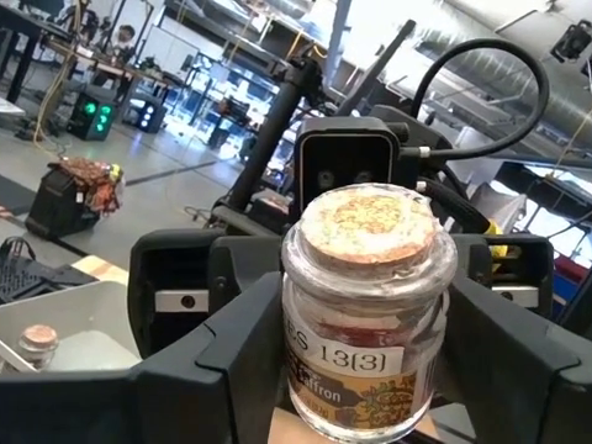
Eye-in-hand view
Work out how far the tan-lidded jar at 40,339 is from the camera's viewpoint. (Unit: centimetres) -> 43 cm.
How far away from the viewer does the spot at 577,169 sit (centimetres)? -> 402 cm.
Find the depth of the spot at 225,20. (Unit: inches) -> 184 in.
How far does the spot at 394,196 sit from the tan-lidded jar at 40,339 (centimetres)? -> 47 cm.
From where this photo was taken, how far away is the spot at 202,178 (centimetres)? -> 501 cm.
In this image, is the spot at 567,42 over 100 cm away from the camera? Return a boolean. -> True
